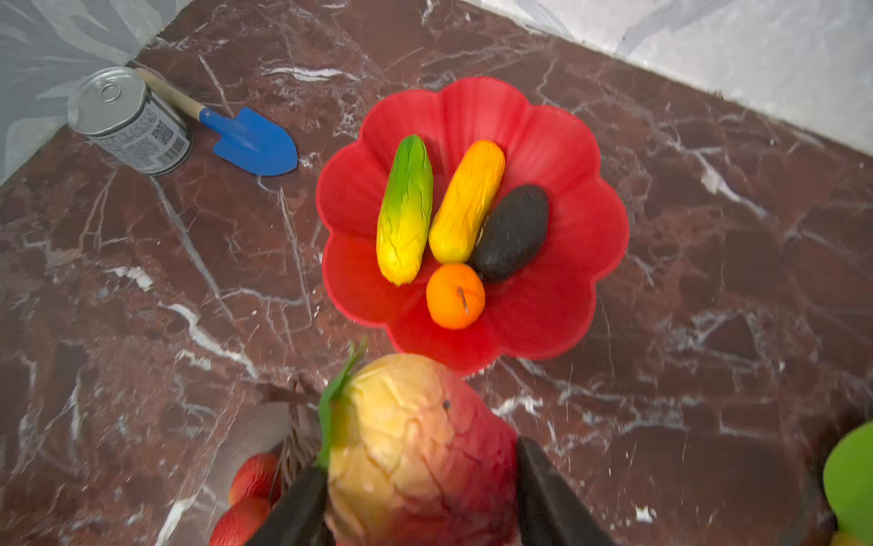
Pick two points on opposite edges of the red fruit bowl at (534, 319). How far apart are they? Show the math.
Physical size ≈ 24.0 cm
Edge pixels: (331, 158), (594, 285)
Size in the image = √((594 - 331)² + (285 - 158)²) = 292 px
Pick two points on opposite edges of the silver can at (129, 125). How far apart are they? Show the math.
Physical size ≈ 6.8 cm
Edge pixels: (105, 149), (158, 97)
Size in the image = √((158 - 105)² + (149 - 97)²) = 74 px
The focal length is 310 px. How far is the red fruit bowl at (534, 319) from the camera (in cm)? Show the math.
Depth = focal length · physical size / size in the image = 310 · 24.0 / 292 = 25.5 cm
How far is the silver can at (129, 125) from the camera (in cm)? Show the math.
Depth = focal length · physical size / size in the image = 310 · 6.8 / 74 = 28.5 cm
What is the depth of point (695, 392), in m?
0.253
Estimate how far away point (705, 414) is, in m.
0.248
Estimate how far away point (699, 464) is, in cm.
23.9
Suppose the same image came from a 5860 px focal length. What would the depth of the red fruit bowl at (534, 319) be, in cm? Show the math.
Depth = focal length · physical size / size in the image = 5860 · 24.0 / 292 = 481.6 cm
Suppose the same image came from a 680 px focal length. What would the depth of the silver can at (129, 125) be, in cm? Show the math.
Depth = focal length · physical size / size in the image = 680 · 6.8 / 74 = 62.5 cm
